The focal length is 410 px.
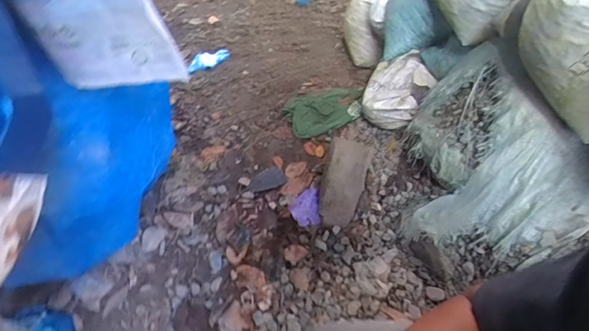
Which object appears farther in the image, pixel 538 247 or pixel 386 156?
pixel 386 156

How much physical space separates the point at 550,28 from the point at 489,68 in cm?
23.2

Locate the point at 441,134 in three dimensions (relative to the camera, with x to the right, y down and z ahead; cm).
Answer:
(35.9, -7.6, 99.5)

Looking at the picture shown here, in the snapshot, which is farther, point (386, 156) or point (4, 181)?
point (386, 156)

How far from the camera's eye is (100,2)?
51.5 cm

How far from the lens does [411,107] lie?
118.4cm

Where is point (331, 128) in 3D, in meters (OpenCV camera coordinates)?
(0.120, -0.120, 1.336)

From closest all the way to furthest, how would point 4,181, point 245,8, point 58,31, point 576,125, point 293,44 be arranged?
1. point 4,181
2. point 58,31
3. point 576,125
4. point 293,44
5. point 245,8

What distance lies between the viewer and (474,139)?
3.074 feet

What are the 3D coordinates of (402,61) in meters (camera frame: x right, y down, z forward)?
(0.336, -0.324, 1.274)

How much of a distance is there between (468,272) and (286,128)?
71.9 cm

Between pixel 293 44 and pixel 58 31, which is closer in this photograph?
pixel 58 31

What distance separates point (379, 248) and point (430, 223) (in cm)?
14.6

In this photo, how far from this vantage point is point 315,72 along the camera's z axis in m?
1.61

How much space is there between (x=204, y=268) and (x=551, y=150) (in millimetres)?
853

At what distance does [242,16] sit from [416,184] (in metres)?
1.41

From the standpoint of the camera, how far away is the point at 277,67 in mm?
1663

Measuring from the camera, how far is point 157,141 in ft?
3.32

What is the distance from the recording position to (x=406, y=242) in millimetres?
1010

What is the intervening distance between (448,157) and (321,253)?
39.0 cm

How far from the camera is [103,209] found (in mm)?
851

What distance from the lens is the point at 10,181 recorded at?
386mm

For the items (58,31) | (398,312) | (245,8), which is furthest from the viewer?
(245,8)
